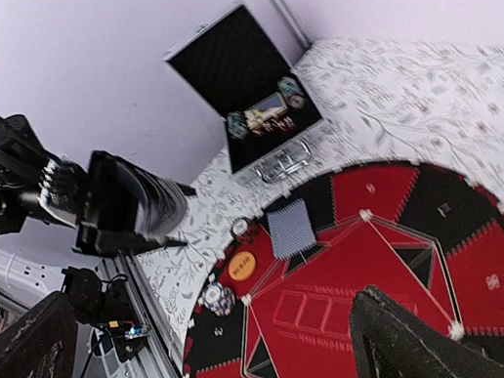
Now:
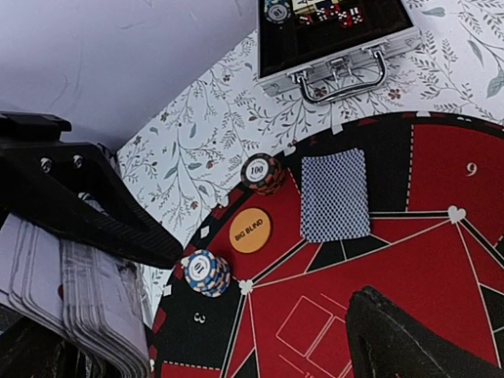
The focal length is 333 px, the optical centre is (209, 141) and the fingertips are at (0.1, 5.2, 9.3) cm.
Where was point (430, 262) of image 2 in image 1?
[356, 245]
